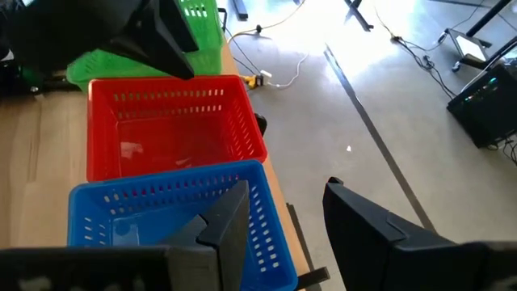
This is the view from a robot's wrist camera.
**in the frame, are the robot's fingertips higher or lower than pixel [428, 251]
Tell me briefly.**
The robot's fingertips are higher in the frame.

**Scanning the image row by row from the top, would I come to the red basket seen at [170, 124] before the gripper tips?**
Yes.

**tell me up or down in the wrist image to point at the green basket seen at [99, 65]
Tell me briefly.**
Should be up.

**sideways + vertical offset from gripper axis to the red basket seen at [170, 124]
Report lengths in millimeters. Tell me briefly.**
Go 131 mm to the left and 35 mm down.

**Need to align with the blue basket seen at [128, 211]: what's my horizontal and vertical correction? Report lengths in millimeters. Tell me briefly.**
Adjust 140 mm to the left and 89 mm down.

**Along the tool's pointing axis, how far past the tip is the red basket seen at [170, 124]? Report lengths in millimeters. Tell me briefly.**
Roughly 223 mm.

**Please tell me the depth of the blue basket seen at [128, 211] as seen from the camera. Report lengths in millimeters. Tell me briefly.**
Depth: 246 mm.

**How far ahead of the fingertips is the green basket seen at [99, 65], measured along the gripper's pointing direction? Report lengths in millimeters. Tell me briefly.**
193 mm ahead.

